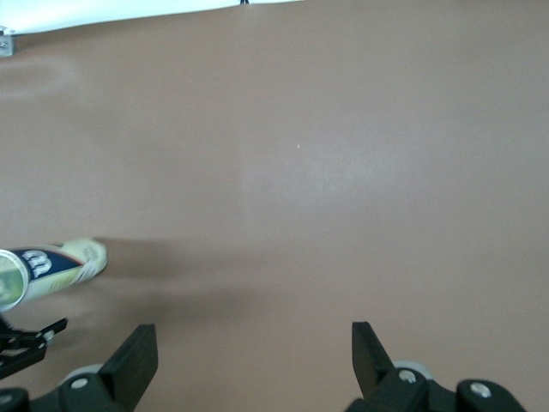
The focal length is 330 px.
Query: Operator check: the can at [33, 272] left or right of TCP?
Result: left
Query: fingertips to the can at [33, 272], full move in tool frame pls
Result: 31.0 cm to the left, then 5.8 cm down, then 27.0 cm forward
